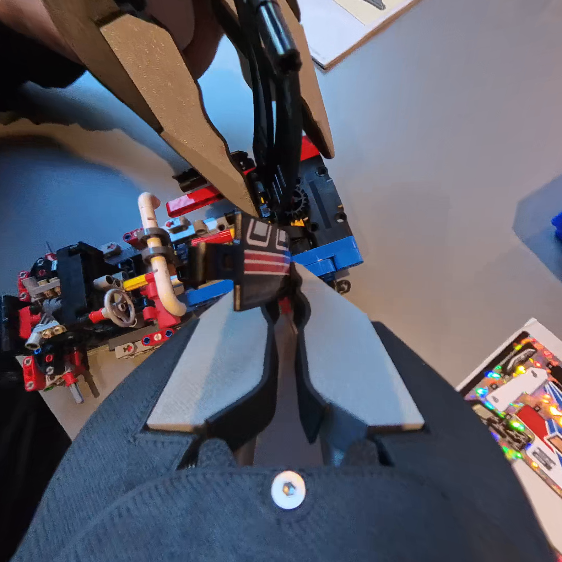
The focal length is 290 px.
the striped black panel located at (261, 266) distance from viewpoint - 8.7 cm
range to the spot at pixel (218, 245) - 7.1 cm
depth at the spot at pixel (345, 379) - 7.4 cm
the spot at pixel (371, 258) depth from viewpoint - 20.3 cm
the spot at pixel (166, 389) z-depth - 7.2 cm
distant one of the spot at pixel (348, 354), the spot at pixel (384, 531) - the spot at pixel (348, 354)
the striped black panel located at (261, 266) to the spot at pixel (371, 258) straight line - 13.6 cm
